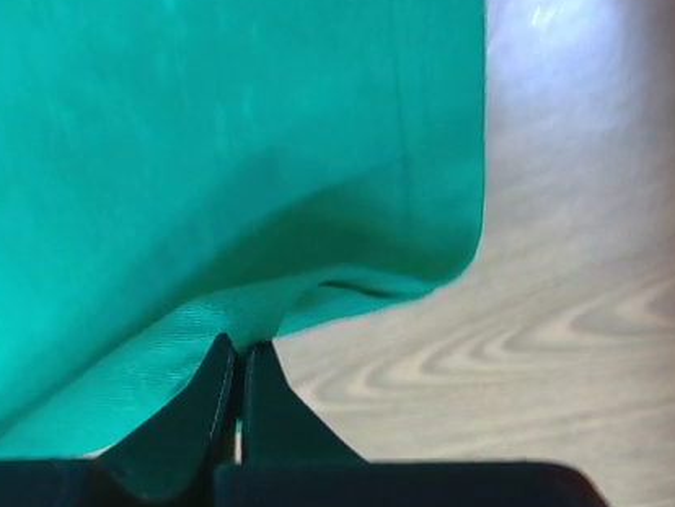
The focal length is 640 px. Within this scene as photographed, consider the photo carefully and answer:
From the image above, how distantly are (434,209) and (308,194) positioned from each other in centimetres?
3.4

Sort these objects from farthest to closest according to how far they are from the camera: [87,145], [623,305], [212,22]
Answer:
[623,305] → [87,145] → [212,22]

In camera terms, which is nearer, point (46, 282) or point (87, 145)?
point (87, 145)

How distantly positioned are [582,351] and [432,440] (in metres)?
0.062

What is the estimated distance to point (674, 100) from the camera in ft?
0.524

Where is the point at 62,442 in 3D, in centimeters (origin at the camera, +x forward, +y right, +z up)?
(24.1, -10.8, -7.5)

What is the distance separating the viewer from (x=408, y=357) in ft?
0.694

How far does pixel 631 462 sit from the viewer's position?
0.761 ft

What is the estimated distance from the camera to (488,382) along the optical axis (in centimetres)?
21.5

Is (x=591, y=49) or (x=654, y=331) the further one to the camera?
(x=654, y=331)

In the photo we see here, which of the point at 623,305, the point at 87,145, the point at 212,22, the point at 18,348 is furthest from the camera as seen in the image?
the point at 18,348

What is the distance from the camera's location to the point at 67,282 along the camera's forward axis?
0.201m

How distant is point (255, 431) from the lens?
89 millimetres

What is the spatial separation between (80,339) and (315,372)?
0.082 meters

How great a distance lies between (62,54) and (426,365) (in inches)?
5.64

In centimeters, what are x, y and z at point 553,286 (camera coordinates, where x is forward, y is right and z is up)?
(19.2, 6.2, -1.0)

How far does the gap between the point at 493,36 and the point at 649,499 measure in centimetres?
18.3

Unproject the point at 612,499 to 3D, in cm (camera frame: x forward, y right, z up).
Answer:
(24.4, 10.1, -9.1)

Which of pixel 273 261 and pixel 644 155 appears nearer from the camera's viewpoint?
pixel 644 155

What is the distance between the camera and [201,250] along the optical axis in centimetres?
19.1

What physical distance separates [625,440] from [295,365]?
11.5 cm

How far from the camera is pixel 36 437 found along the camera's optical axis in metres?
0.243

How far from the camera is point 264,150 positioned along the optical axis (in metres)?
0.171
